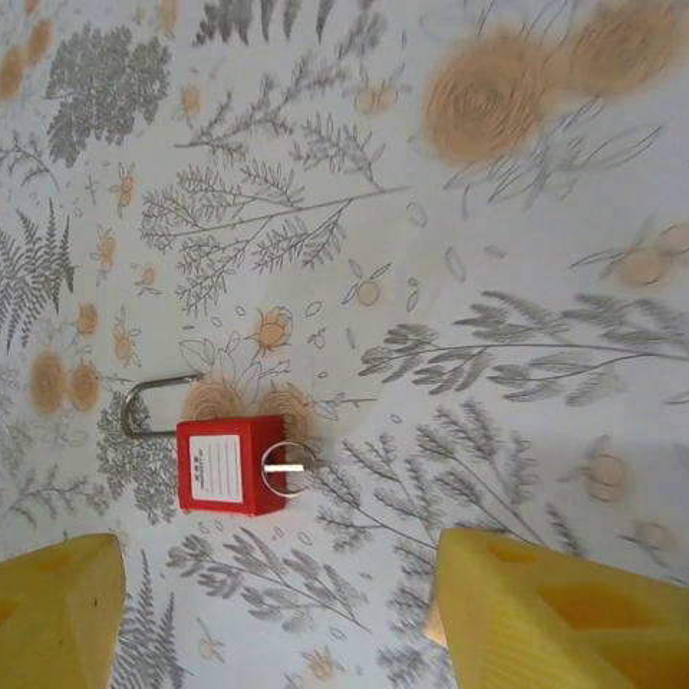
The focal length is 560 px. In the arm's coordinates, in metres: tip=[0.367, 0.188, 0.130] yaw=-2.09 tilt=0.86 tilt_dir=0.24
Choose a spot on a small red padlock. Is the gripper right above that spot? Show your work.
Small red padlock: at (234, 465)
Spot straight below the gripper: (494, 488)
Gap right in the image ≈ -0.094 m
Gap up in the image ≈ 0.006 m
Image right, in the arm's axes = (cos(yaw), sin(yaw)) = (cos(-2.09), sin(-2.09)) = (-0.496, -0.868)
Image up, in the arm's axes = (-sin(yaw), cos(yaw)) = (0.868, -0.496)
Move = gap right · image right + gap up · image up = -0.094 · (-0.496, -0.868) + 0.006 · (0.868, -0.496) = (0.052, 0.079) m
Goal = tip + move = (0.367, 0.188) + (0.052, 0.079) = (0.419, 0.267) m
Length of the move = √(0.052² + 0.079²) = 0.095 m
Lined up (within 0.02 m)? 0.095 ≥ 0.02, so no
